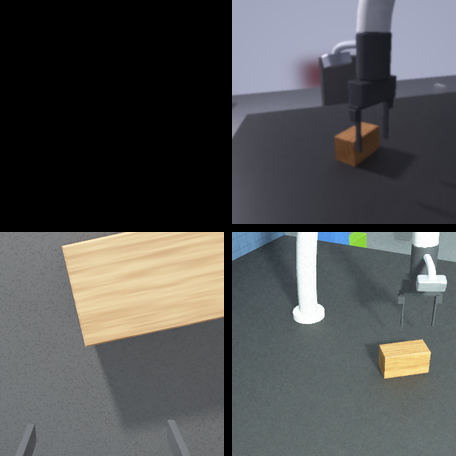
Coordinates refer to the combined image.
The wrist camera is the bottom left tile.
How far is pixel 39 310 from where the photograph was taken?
7.93 inches

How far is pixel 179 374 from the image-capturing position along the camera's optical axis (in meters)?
0.221

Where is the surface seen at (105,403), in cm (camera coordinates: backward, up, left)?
(-22.4, -4.5, 0.6)

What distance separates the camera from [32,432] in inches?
5.72

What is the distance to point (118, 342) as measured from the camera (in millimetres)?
211

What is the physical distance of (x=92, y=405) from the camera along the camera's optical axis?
22.3cm

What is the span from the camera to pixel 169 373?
221 millimetres

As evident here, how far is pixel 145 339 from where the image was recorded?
0.212 m

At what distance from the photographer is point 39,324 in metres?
0.204
